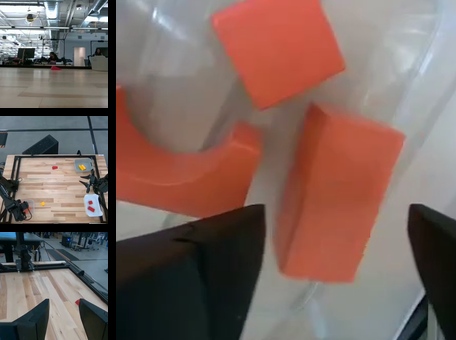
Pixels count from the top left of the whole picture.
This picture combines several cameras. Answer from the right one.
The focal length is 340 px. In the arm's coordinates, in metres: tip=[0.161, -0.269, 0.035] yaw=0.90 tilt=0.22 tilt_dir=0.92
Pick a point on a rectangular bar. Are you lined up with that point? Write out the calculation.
Rectangular bar: pixel (337, 192)
Spot straight below the gripper: (329, 205)
Error right in the picture: about 0.003 m
Error up in the picture: about 0.005 m
Picture right, in the arm's axes = (cos(yaw), sin(yaw)) = (cos(0.90), sin(0.90)) = (0.622, 0.783)
Picture up, in the arm's axes = (-sin(yaw), cos(yaw)) = (-0.783, 0.622)
Move = error right * picture right + error up * picture up = 0.003 * (0.622, 0.783) + 0.005 * (-0.783, 0.622) = (-0.002, 0.005) m
Target = tip + move = (0.161, -0.269) + (-0.002, 0.005) = (0.159, -0.264) m
Length of the move = sqrt((-0.002)^2 + 0.005^2) = 0.005 m
Lined up (within 0.02 m)? 0.005 < 0.02, so yes
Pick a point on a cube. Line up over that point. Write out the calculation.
Cube: pixel (278, 40)
Spot straight below the gripper: (329, 205)
Error right in the picture: about -0.017 m
Error up in the picture: about 0.055 m
Picture right, in the arm's axes = (cos(yaw), sin(yaw)) = (cos(0.90), sin(0.90)) = (0.622, 0.783)
Picture up, in the arm's axes = (-sin(yaw), cos(yaw)) = (-0.783, 0.622)
Move = error right * picture right + error up * picture up = -0.017 * (0.622, 0.783) + 0.055 * (-0.783, 0.622) = (-0.054, 0.021) m
Target = tip + move = (0.161, -0.269) + (-0.054, 0.021) = (0.107, -0.248) m
Length of the move = sqrt((-0.054)^2 + 0.021^2) = 0.058 m
Lined up before the move (within 0.02 m)? 0.058 >= 0.02, so no
